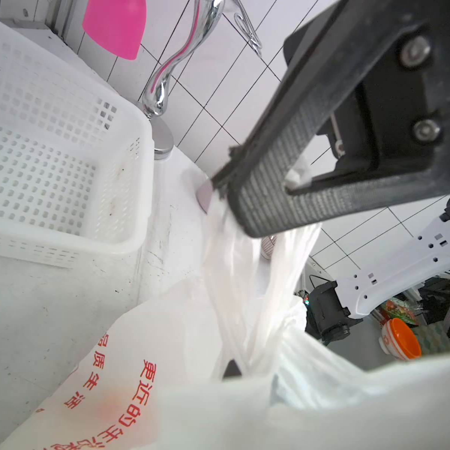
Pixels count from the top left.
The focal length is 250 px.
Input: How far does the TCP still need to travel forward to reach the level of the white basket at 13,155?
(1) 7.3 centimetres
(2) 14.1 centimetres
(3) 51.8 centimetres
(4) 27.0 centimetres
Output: 4
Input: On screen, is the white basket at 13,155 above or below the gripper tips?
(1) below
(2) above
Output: 2
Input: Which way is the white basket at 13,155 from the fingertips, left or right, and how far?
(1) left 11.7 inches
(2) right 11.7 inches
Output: 1
